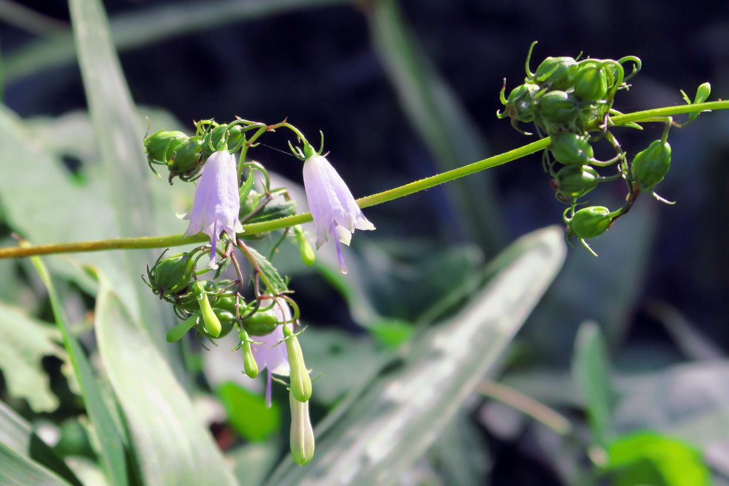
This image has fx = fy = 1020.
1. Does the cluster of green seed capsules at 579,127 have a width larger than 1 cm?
Yes.
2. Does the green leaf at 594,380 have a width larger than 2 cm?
No.
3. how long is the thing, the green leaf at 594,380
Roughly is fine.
The maximum extent of the green leaf at 594,380 is roughly 3 cm.
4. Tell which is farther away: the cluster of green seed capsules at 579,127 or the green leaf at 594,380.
Comparing the green leaf at 594,380 and the cluster of green seed capsules at 579,127, the more distant object is the green leaf.
